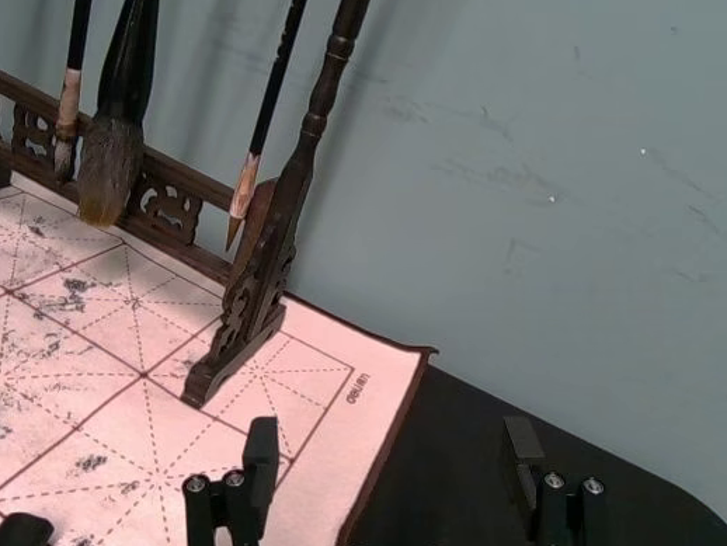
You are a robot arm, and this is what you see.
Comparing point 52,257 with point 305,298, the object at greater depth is point 305,298.
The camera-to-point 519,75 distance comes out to 0.355 m.
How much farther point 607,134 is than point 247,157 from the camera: 0.063 m.
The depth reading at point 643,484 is 0.383 m.
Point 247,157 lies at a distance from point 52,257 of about 0.182 m.
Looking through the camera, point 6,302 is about 0.326 m away.
